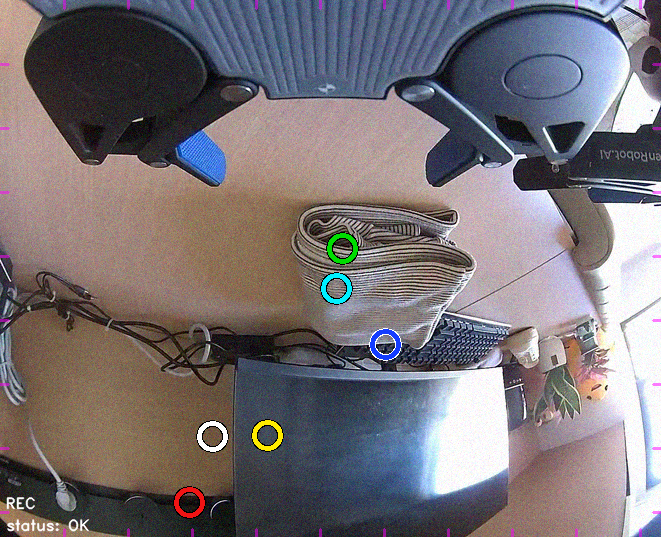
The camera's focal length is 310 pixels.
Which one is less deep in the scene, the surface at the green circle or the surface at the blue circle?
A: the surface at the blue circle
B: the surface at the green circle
B
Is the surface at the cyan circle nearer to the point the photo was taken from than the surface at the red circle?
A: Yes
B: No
A
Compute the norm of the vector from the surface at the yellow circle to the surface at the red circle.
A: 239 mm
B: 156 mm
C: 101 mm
A
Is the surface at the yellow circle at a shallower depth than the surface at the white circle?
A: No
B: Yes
B
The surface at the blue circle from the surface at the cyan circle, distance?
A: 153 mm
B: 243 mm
B
